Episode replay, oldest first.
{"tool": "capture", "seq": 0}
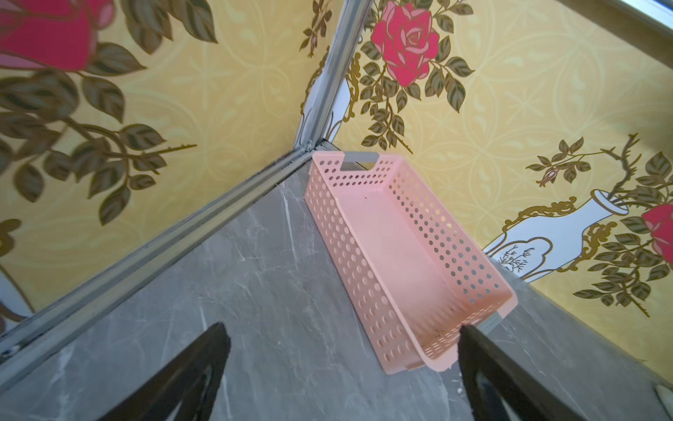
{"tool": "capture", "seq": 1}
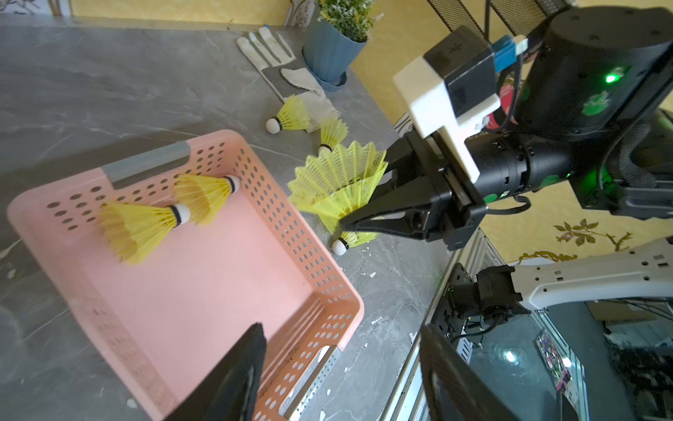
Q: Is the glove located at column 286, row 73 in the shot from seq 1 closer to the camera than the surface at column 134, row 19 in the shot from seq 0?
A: no
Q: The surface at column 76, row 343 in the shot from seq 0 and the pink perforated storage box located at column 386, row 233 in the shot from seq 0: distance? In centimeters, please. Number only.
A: 39.3
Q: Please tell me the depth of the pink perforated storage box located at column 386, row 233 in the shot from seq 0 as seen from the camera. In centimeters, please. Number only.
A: 43.3
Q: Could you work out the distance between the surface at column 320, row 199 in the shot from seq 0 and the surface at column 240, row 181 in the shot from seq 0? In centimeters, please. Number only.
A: 17.0
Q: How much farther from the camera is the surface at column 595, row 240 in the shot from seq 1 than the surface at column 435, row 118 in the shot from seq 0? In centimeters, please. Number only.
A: 12.6
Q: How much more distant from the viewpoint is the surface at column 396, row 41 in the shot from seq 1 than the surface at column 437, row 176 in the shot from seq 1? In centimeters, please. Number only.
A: 50.2
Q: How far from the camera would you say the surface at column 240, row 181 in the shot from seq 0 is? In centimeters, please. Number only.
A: 42.3
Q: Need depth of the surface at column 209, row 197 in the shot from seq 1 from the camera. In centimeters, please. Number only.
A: 29.7
